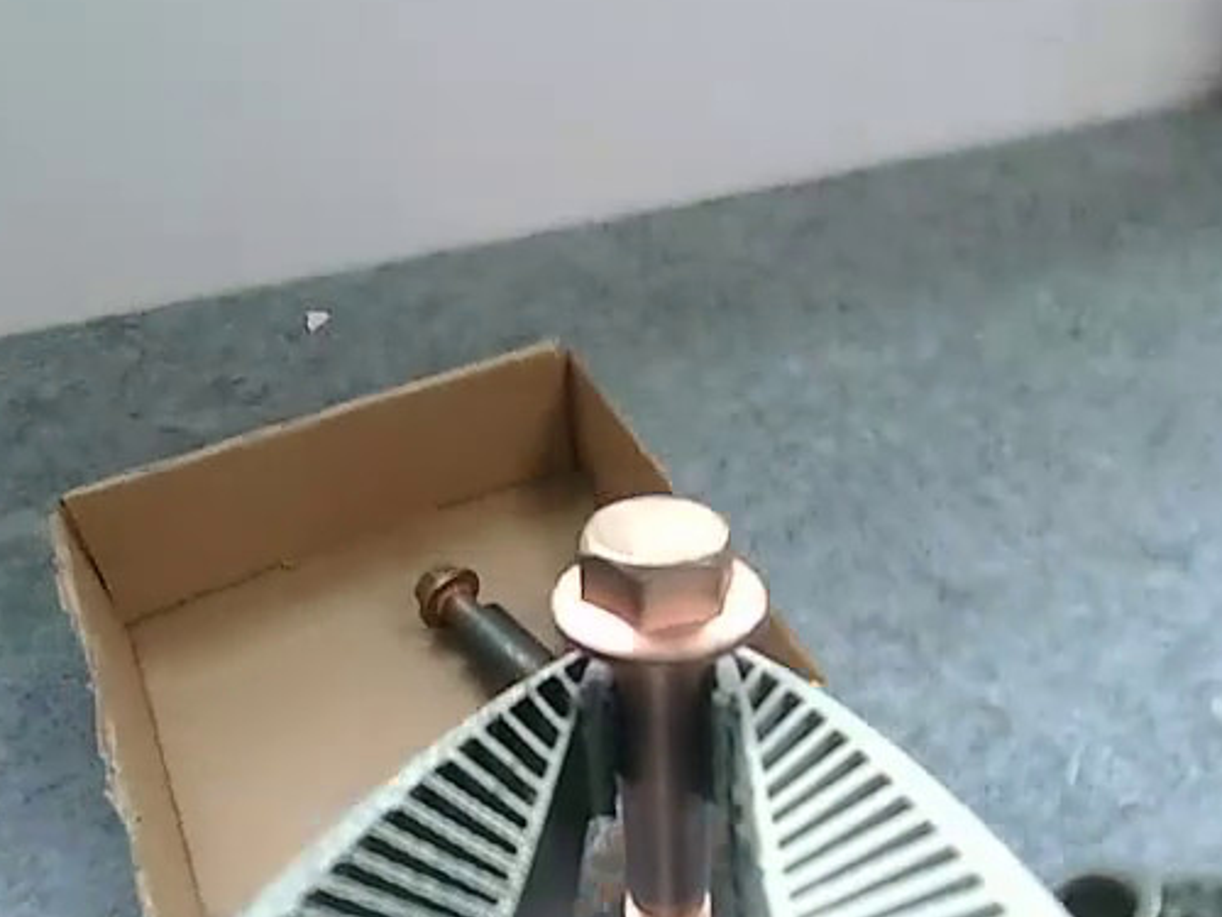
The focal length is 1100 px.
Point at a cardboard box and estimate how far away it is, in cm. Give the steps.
Pixel: (240, 573)
Edge pixels: (102, 748), (564, 353)
Apparent span = √((564 − 102)² + (748 − 353)²) = 608 px
Actual span ≈ 17.2 cm
Distance from the camera = focal length × actual span / apparent span = 1100 × 17.2 / 608 = 31.1 cm
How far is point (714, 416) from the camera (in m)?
0.406
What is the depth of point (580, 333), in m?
0.439
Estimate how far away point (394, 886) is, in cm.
9.3
